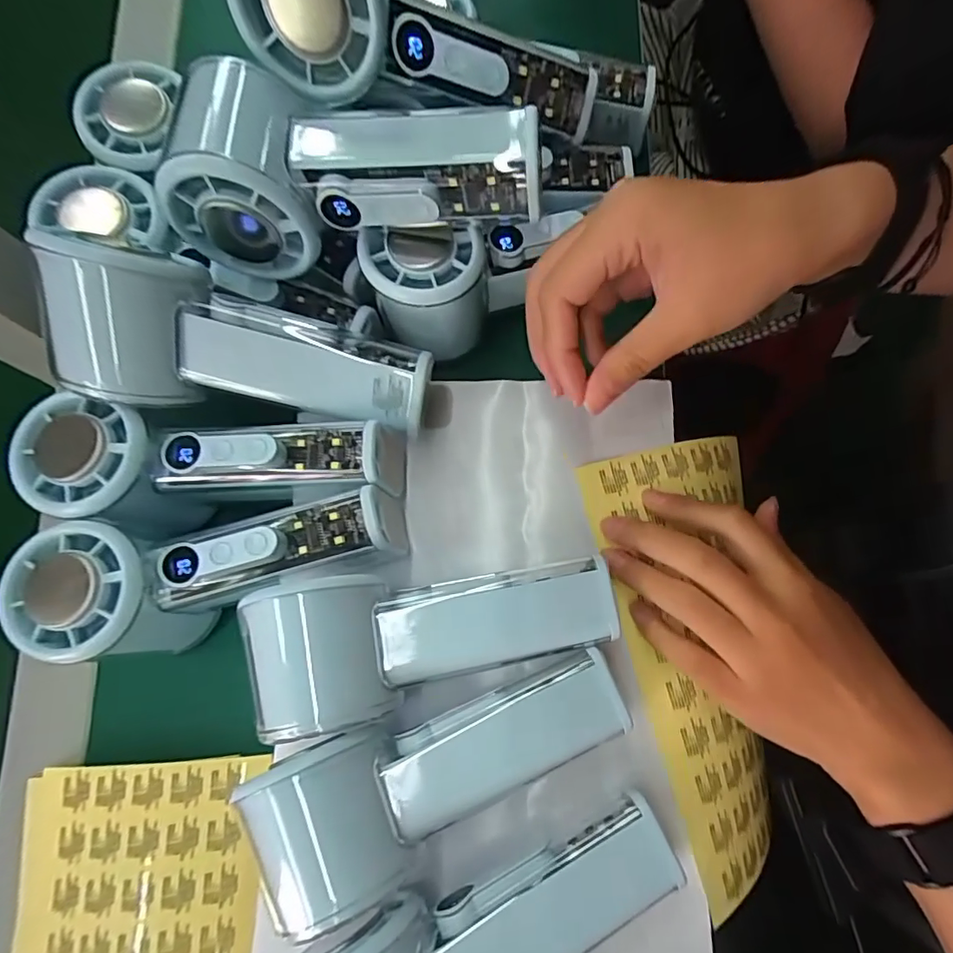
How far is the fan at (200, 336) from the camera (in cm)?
21.9
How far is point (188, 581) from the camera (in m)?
0.203
